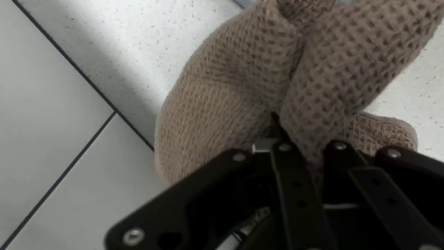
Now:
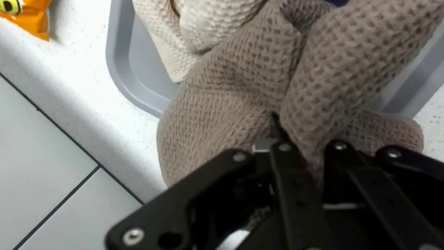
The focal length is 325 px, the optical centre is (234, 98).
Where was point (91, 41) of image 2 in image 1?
out of view
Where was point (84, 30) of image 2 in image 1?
out of view
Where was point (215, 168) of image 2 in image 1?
on the gripper
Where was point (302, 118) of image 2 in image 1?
moved
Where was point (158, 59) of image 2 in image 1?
out of view
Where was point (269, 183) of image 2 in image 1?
on the gripper
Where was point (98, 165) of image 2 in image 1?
out of view
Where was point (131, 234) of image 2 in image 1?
on the gripper
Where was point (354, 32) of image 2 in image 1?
moved
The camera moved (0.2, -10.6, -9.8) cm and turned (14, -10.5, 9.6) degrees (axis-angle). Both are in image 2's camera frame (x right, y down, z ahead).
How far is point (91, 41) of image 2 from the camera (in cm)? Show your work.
Match in image 1: out of view, so can't triangulate
Depth ≈ 38.6 cm
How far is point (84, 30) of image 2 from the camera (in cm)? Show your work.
Match in image 1: out of view, so can't triangulate
Depth ≈ 38.1 cm
